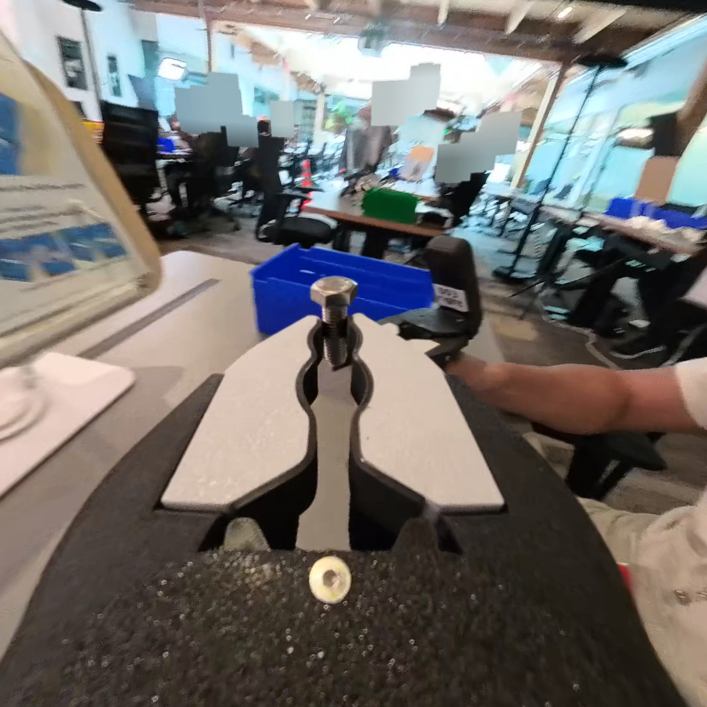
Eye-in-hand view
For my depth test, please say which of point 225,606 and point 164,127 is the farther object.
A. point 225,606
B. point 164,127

B

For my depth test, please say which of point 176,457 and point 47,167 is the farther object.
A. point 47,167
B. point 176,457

A

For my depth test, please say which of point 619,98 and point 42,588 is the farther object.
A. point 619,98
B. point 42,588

A

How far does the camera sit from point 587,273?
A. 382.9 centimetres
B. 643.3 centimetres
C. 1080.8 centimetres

A

